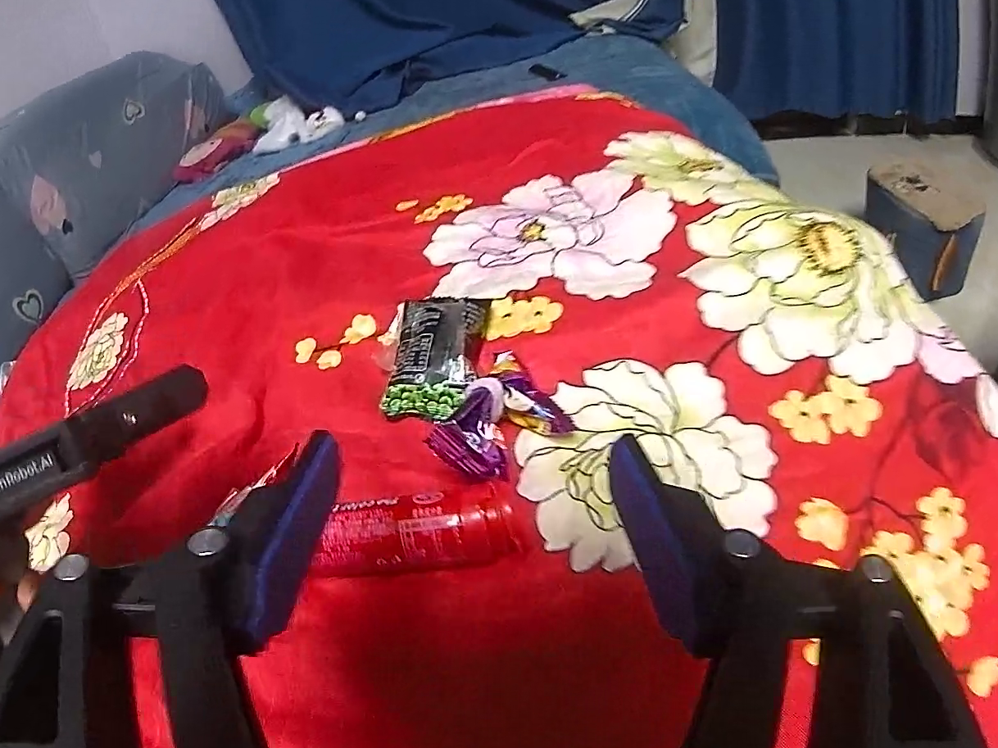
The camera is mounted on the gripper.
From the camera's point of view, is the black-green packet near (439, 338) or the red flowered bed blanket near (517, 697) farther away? The black-green packet is deeper.
